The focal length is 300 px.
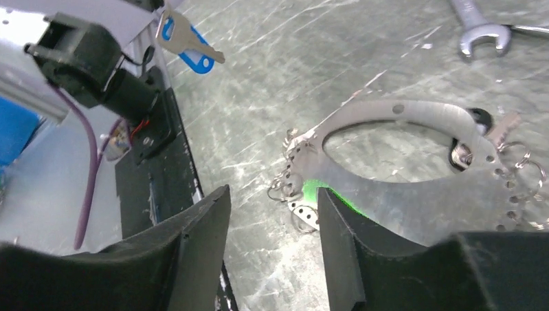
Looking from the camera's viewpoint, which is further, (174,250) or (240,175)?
(240,175)

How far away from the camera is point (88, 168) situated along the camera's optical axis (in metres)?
0.49

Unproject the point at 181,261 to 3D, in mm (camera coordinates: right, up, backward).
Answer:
(-24, -28, -78)

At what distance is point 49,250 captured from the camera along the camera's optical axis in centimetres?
44.6

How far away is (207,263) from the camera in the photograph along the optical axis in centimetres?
10.2

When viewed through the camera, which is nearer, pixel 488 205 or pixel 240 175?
pixel 488 205

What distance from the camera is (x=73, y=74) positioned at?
352 mm

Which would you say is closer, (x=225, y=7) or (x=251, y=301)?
(x=251, y=301)

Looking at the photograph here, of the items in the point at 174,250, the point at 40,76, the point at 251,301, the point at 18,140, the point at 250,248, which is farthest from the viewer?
the point at 18,140

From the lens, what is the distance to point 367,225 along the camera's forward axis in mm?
90

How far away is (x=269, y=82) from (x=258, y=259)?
0.646ft

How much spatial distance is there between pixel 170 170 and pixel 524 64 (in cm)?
35.6

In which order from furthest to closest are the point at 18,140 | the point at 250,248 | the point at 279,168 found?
the point at 18,140, the point at 279,168, the point at 250,248

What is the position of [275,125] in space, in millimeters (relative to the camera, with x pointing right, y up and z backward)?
(1, 31, -308)

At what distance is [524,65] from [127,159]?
1.499 ft

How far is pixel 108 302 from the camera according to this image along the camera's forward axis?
53mm

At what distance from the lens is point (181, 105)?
17.00 inches

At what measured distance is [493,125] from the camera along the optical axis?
0.633 feet

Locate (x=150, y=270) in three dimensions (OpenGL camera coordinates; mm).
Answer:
(-25, -23, -61)

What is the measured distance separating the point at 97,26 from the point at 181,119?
146 mm

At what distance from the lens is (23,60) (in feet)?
1.15

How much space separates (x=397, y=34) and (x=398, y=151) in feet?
0.40

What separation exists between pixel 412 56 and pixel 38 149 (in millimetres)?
780
